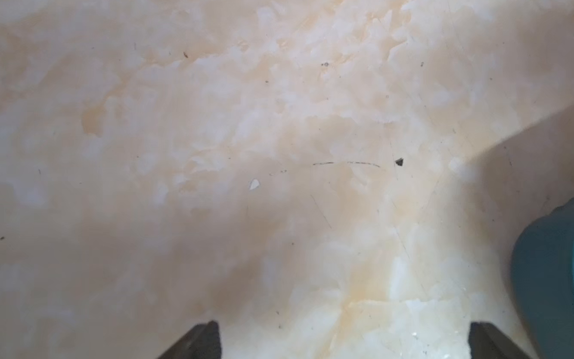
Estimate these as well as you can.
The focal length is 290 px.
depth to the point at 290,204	189 millimeters.
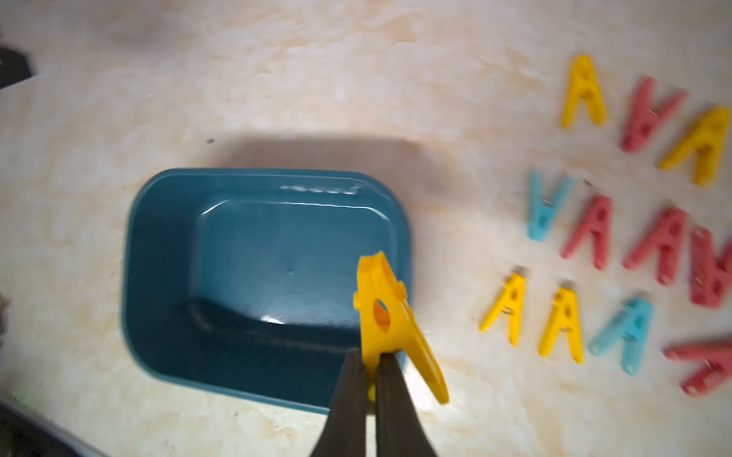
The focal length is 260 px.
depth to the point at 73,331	308 millimeters.
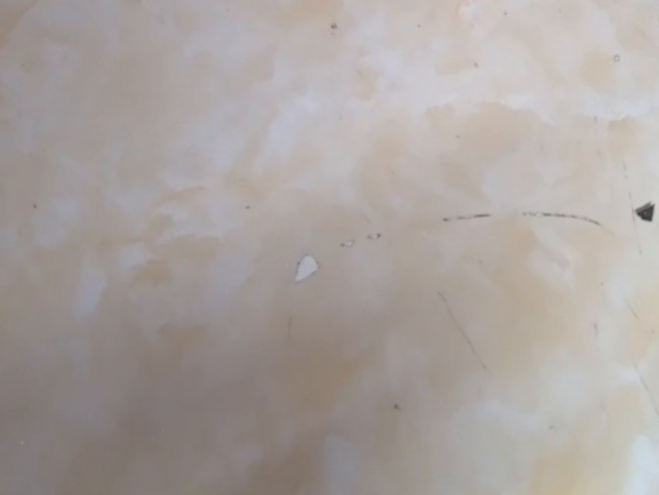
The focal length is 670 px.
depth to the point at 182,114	206 millimeters.
